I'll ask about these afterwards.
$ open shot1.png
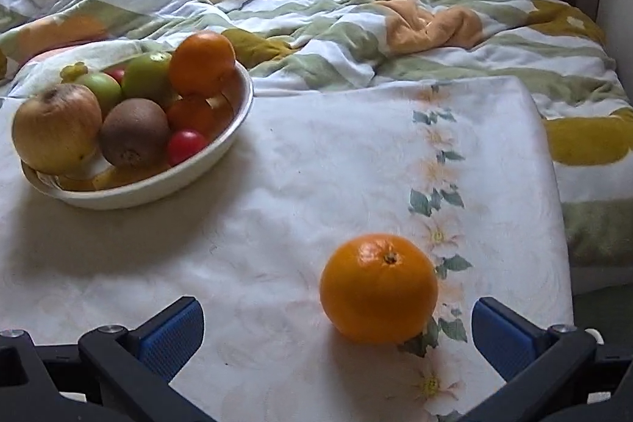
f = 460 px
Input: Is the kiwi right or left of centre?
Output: left
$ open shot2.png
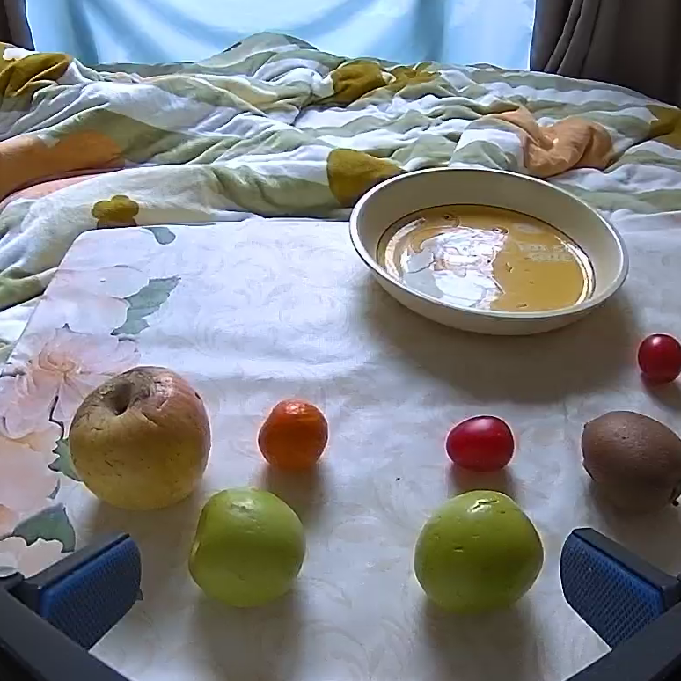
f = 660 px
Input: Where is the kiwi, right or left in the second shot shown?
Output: right
